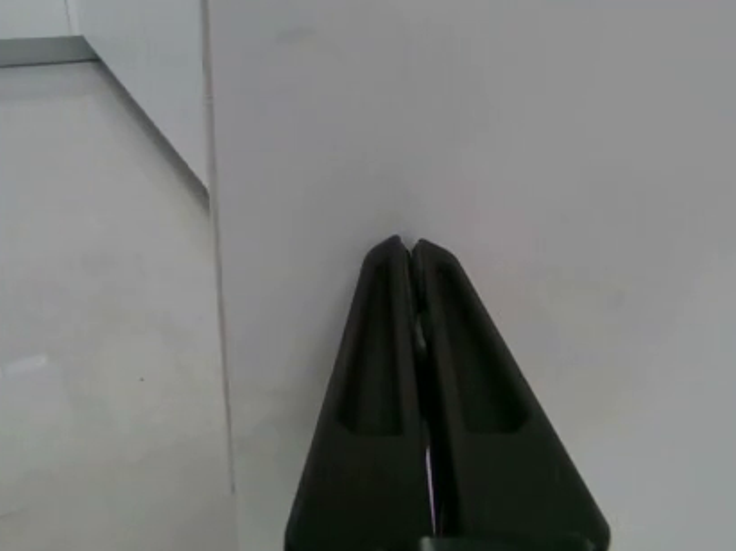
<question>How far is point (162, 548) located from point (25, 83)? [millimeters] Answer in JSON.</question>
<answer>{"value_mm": 1483}</answer>
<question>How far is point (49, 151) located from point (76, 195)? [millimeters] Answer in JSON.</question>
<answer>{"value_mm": 221}</answer>
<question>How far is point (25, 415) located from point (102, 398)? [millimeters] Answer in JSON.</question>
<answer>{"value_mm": 110}</answer>
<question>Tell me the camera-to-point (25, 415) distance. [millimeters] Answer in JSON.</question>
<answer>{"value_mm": 892}</answer>
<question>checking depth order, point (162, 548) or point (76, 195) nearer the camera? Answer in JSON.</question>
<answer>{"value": "point (162, 548)"}</answer>
